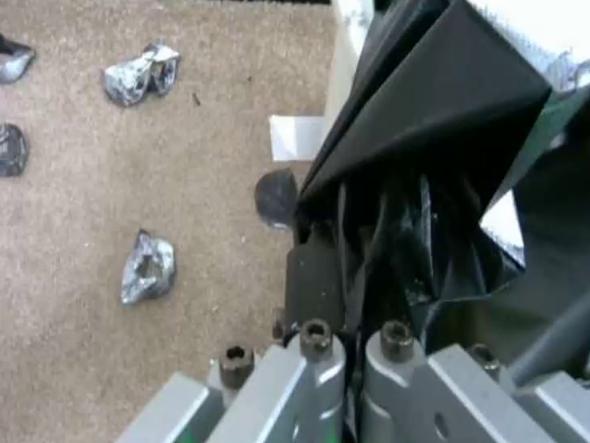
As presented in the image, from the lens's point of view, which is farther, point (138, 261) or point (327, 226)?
point (138, 261)

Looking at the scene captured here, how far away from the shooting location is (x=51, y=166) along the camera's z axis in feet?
1.40

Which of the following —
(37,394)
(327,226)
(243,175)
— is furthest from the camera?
(243,175)

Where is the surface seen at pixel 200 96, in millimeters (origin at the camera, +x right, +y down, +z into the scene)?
(-117, -116, 493)

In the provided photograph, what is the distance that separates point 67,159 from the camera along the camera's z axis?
43.2 cm

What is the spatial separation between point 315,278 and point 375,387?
0.122ft

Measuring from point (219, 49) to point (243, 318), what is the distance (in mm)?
277

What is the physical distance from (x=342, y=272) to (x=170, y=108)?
0.41m

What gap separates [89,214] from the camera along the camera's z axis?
0.41 metres

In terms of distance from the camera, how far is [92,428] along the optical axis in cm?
36.0

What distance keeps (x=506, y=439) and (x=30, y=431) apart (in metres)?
0.42

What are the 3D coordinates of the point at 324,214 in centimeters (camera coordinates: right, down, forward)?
(1.1, -0.2, 14.9)

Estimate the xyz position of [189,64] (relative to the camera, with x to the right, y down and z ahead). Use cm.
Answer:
(-13.6, -15.0, 51.0)

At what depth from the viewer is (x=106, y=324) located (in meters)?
0.39

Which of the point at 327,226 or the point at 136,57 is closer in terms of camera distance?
the point at 327,226

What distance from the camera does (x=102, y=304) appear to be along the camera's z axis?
392 mm

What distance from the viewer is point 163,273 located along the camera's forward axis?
1.328ft

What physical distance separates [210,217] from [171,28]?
0.22m

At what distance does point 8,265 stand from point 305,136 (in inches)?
13.22

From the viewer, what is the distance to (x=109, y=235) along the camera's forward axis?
1.348 feet

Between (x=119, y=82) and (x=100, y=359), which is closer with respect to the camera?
(x=100, y=359)

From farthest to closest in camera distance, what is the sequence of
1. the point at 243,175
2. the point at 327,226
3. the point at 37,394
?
the point at 243,175 > the point at 37,394 > the point at 327,226

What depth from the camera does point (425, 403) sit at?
0.284 ft
